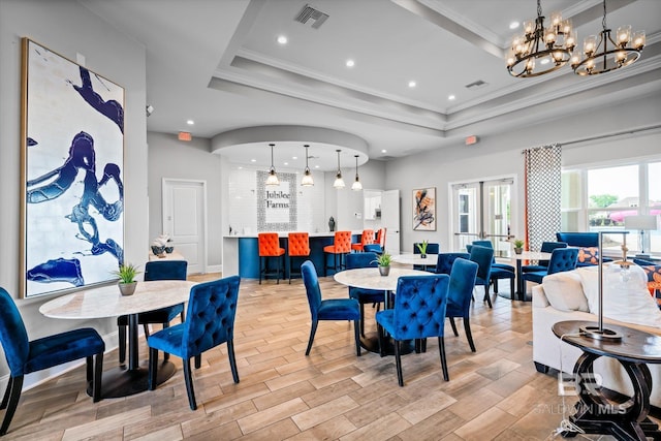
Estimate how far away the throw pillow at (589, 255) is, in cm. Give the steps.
Endpoints: (578, 256), (598, 256)
True size ≈ 35.1 cm
Size in pixels = 598 − 578 = 20 px
Focal length ≈ 310 px
Distance = focal length × true size ÷ size in pixels = 310 × 35.1 ÷ 20 = 544.0 cm
